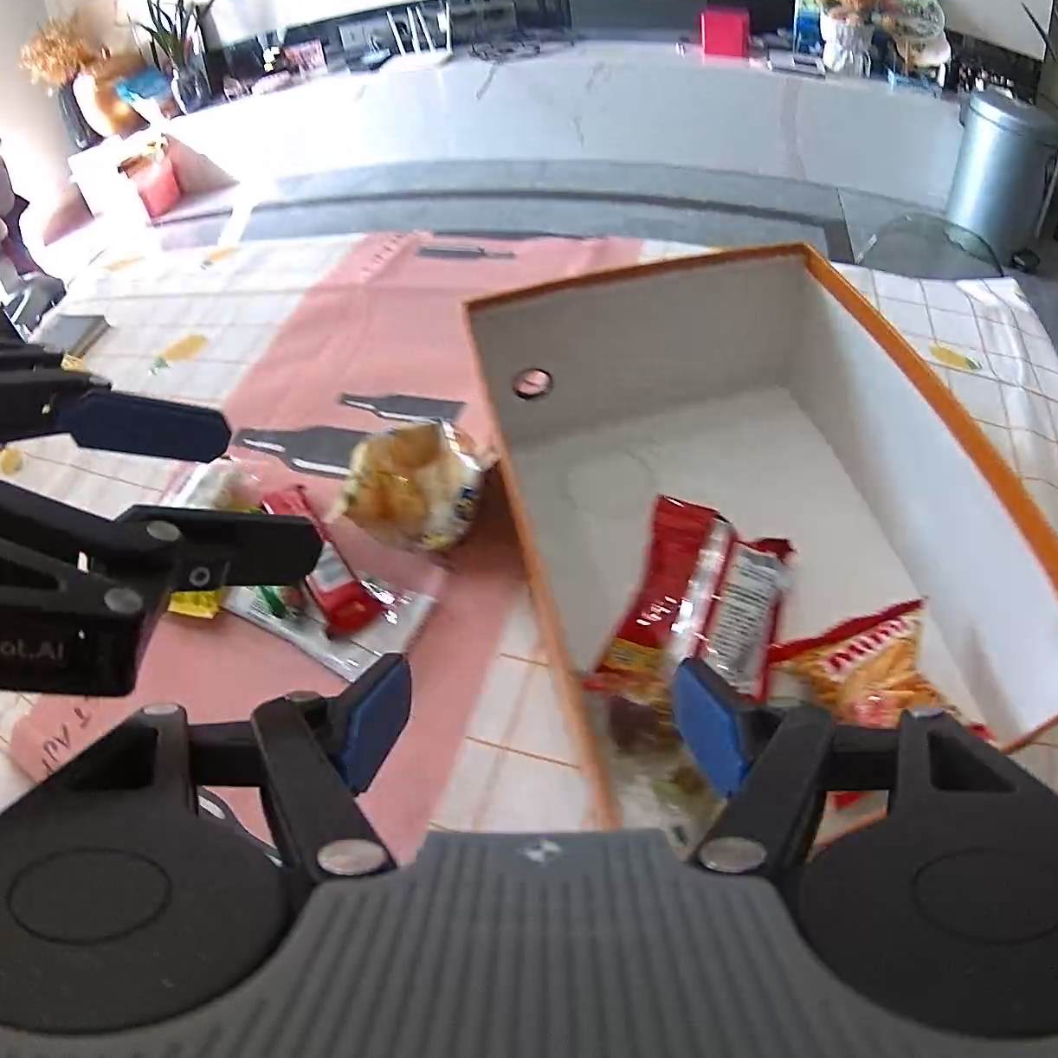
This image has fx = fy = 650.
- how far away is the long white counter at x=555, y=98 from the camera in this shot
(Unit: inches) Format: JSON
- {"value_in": 58.5}
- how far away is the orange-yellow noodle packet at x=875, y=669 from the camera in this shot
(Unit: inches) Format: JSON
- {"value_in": 10.3}
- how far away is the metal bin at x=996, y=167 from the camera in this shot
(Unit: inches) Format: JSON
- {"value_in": 42.3}
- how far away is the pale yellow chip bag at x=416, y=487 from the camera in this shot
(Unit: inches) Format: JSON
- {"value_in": 13.8}
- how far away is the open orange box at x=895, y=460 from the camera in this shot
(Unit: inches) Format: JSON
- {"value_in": 13.0}
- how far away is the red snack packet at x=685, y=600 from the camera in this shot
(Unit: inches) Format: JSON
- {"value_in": 13.0}
